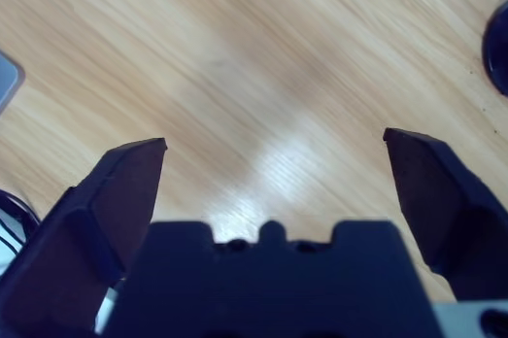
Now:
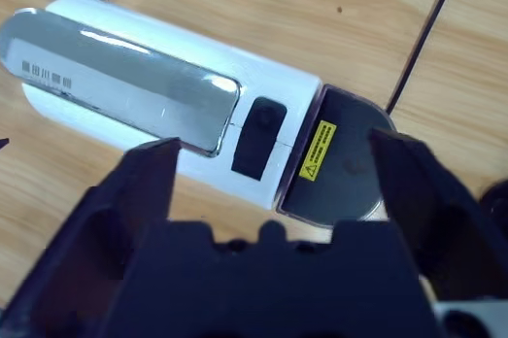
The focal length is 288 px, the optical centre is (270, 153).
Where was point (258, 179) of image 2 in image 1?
out of view
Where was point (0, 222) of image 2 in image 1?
out of view
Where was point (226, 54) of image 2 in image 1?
out of view
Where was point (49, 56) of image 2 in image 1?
out of view
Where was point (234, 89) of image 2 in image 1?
out of view
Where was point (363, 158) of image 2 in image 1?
out of view
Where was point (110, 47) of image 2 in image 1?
out of view
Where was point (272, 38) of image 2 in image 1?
out of view
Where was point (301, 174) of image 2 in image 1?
out of view
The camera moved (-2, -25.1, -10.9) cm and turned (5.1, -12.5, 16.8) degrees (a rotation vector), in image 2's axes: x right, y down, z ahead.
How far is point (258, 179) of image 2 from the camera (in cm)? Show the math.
Same point in image 1: out of view, so can't triangulate
Estimated depth ≈ 17.4 cm
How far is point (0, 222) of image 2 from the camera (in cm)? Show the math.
Same point in image 1: out of view, so can't triangulate
Estimated depth ≈ 45.4 cm
